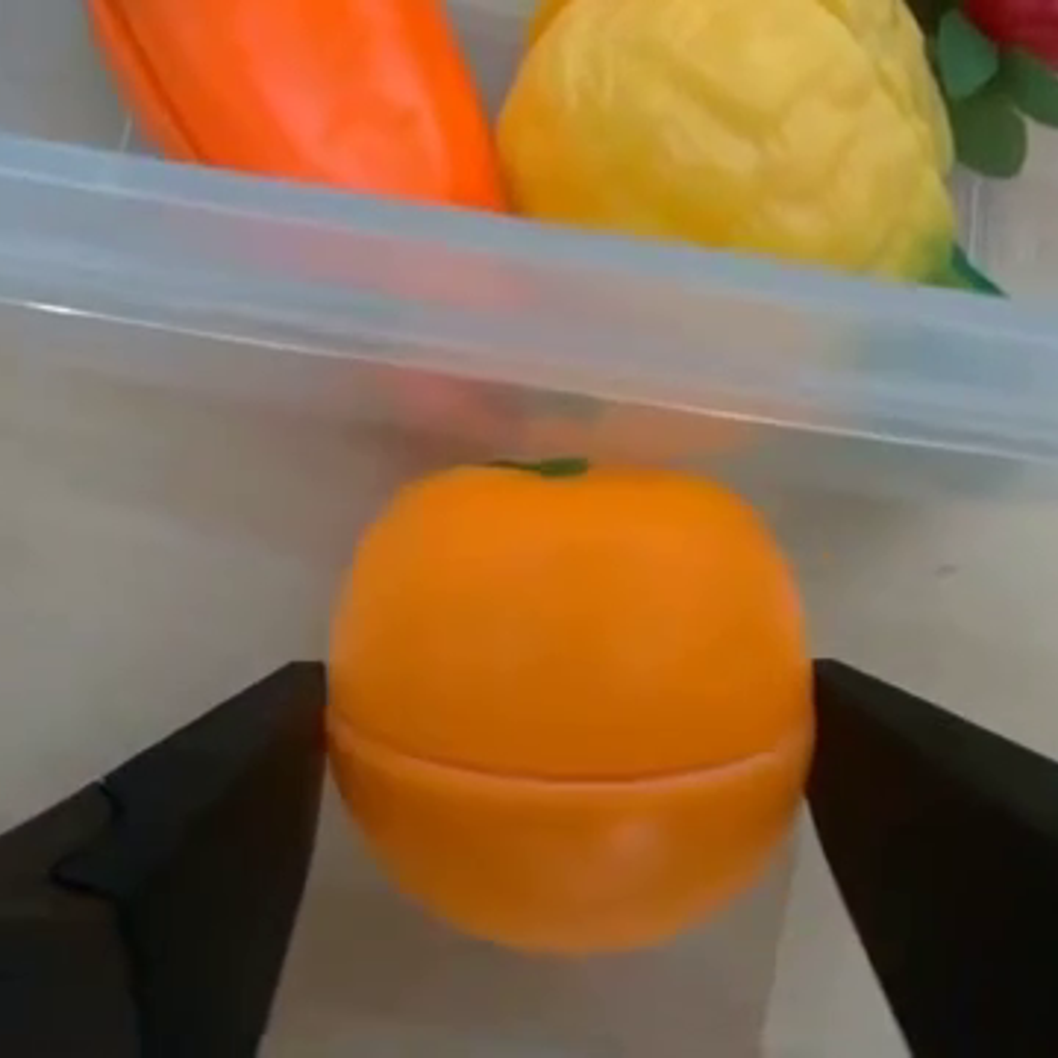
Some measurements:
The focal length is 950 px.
Do you know how wide the toy orange at [574, 715] is?
[1] 48 mm [2] 11 mm [3] 23 mm
Answer:
1
please estimate depth for the toy orange at [574, 715]
[1] 43 mm [2] 22 mm [3] 169 mm [4] 86 mm
Answer:
4
What's the straight distance from the orange carrot at [301, 89] over to the toy orange at [574, 715]?
[1] 158 mm [2] 72 mm
Answer:
2
